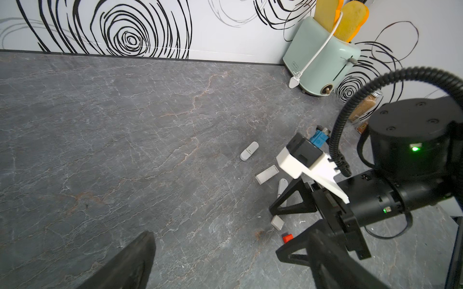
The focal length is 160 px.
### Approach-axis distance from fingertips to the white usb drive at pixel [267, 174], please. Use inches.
8.1

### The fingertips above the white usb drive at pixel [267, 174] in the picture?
no

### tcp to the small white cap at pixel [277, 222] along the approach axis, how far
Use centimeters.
13.7

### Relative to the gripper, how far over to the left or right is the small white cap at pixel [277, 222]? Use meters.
0.085 to the right

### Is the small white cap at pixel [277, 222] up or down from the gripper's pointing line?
down

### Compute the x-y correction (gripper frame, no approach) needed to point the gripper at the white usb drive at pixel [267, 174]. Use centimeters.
7.6 to the right, 10.8 down

